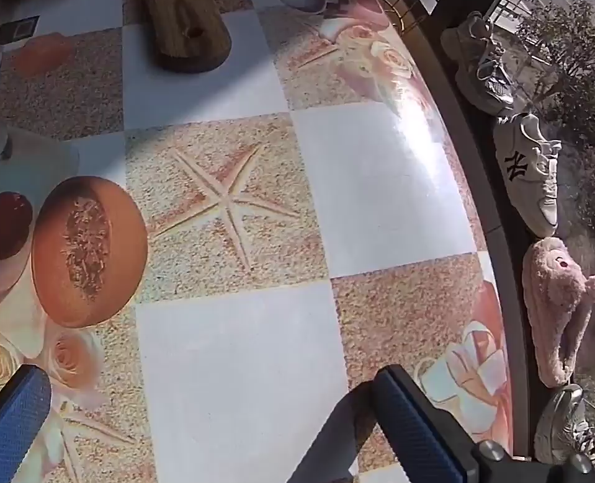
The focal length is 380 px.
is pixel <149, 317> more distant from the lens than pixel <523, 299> no
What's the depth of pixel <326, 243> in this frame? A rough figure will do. 0.13 m
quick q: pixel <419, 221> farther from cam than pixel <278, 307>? yes
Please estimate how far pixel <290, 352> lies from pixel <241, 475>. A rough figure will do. 0.04 m
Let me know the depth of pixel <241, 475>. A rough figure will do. 0.10 m
